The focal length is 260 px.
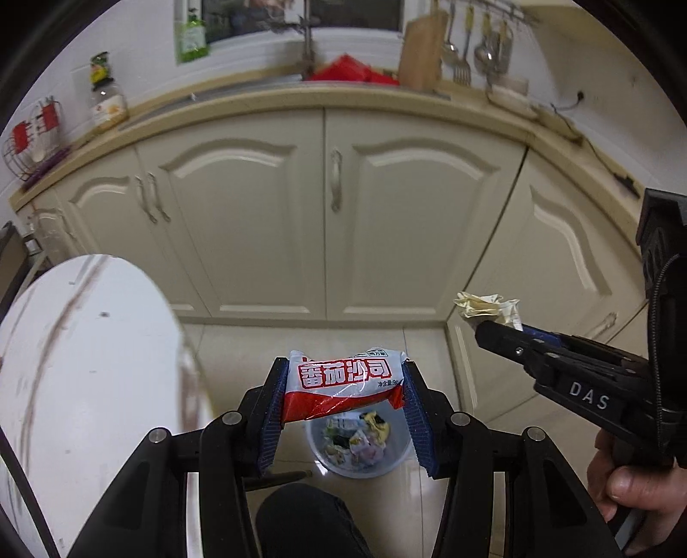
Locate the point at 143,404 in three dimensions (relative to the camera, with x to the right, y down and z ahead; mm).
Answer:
(-149, 73, 157)

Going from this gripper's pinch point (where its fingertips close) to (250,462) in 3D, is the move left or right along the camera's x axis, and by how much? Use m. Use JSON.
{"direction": "left", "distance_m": 0.025}

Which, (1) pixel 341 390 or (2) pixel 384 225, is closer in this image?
(1) pixel 341 390

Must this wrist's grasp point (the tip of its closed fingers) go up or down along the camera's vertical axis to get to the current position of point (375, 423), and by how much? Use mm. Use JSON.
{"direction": "down", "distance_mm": 333}

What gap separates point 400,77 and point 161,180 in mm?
697

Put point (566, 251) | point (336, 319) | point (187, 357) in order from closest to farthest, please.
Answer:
point (187, 357) → point (566, 251) → point (336, 319)

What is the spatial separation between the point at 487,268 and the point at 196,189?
82.5 centimetres

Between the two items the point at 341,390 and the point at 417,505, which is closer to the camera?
the point at 341,390

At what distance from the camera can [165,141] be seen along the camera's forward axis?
1.452 ft

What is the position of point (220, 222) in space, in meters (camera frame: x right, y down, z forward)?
(-0.323, -0.217, 0.656)

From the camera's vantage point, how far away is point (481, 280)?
794 millimetres

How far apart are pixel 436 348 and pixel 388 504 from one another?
23.65 inches

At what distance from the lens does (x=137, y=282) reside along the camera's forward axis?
231 millimetres

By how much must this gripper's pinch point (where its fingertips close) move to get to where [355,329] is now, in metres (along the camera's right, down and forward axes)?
(0.042, 0.054, 0.938)

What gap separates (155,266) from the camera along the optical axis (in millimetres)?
754

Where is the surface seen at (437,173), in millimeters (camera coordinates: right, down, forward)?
(213, -305, 563)

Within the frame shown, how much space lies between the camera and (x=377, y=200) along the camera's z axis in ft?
2.06

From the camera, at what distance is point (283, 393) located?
0.10 metres

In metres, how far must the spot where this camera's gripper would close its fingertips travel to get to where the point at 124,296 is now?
0.25

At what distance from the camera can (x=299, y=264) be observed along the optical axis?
79.9cm

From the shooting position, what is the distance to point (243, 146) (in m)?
0.49

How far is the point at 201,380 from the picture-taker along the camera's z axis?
0.17m

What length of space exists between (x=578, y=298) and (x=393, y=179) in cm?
47.1

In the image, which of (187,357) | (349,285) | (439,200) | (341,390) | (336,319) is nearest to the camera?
(341,390)

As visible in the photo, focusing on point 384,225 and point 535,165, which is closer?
point 535,165

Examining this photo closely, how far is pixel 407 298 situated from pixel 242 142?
27.83 inches

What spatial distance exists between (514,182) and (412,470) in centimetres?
88.3
